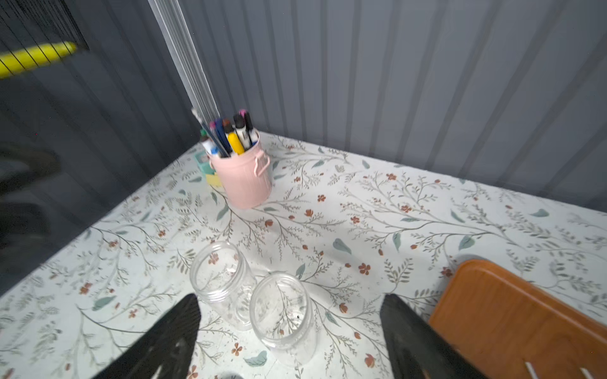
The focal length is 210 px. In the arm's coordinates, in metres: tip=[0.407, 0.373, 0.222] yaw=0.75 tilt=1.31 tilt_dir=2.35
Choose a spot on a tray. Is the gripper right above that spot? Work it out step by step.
Tray: at (506, 322)
Going straight down, the gripper lands: below the picture
Offset right in the picture ≈ 0.224 m
Offset up in the picture ≈ 0.050 m
Picture right, in the arm's axes = (cos(yaw), sin(yaw)) = (cos(0.75), sin(0.75)) = (0.732, 0.682)
Picture up, in the arm's axes = (-sin(yaw), cos(yaw)) = (-0.682, 0.732)
Move = offset right × picture right + offset up × picture up = 0.224 × (0.732, 0.682) + 0.050 × (-0.682, 0.732) = (0.130, 0.189) m
Goal = tip + move = (0.407, 0.373) + (0.130, 0.189) = (0.537, 0.562) m
Length of the move = √(0.130² + 0.189²) = 0.229 m
Lined up (within 0.02 m)? 0.229 ≥ 0.02, so no
